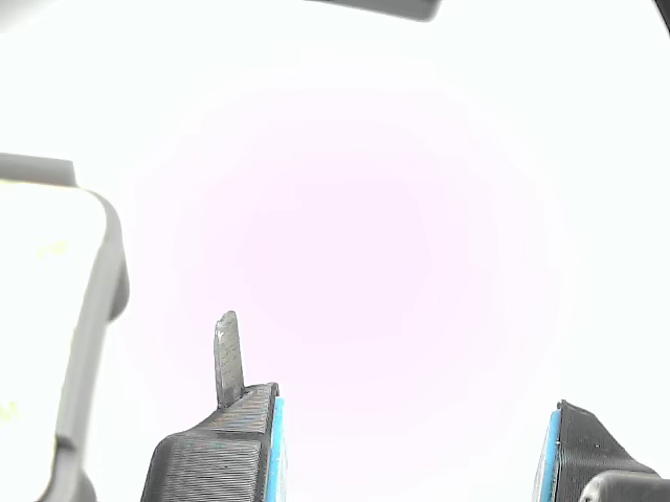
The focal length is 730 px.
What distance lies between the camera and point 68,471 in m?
0.259

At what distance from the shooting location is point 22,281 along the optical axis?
297 millimetres

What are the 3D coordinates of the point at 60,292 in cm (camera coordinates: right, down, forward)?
(-12.8, 1.1, 29.9)

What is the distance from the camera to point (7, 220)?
1.022ft

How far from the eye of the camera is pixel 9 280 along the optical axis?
0.296m

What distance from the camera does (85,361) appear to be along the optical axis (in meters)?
0.284

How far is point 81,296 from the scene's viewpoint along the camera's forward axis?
0.988 ft

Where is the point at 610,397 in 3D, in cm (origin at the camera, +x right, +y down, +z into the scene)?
(16.8, 8.3, 42.5)

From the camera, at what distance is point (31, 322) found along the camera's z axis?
0.288 meters

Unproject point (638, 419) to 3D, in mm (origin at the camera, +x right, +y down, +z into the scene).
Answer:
(188, 99, 421)

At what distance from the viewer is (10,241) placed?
30.7cm

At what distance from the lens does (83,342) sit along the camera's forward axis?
289 millimetres
